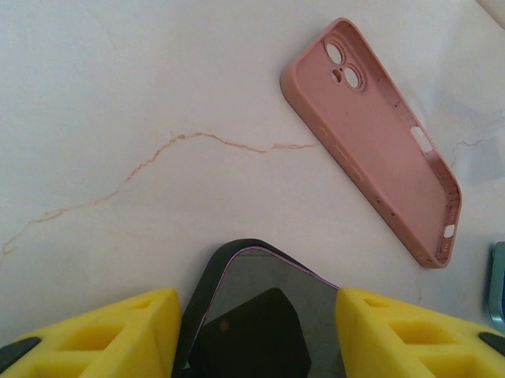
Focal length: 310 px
Q1. is the gripper right of the pink phone case at pixel 379,134
[A] Yes
[B] No
A1. B

Q2. In image space from the wrist cam, does the gripper go up or down toward the pink phone case at pixel 379,134?
[A] up
[B] down
A2. A

Q3. Along the gripper's forward direction, how far do the fingertips have left to the pink phone case at pixel 379,134?
[A] 114 millimeters
[B] 40 millimeters
[C] 67 millimeters
[D] 23 millimeters
A3. A

